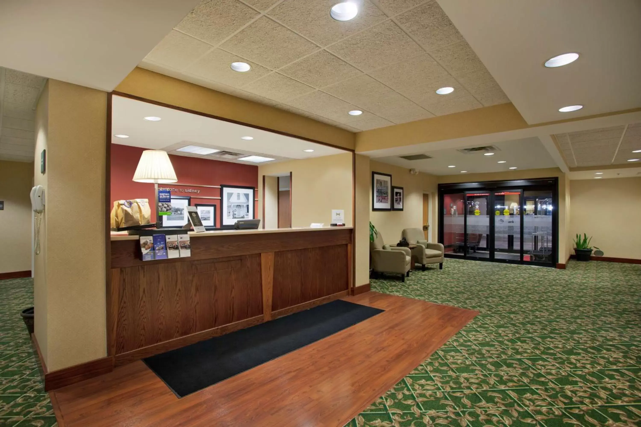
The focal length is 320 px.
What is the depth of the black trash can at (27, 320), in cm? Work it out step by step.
Edges: (30, 306), (30, 334)
True size ~ 28.6 cm
Size in pixels = 334 - 306 = 28 px
Depth = focal length * true size / size in pixels = 320 * 28.6 / 28 = 326.9 cm
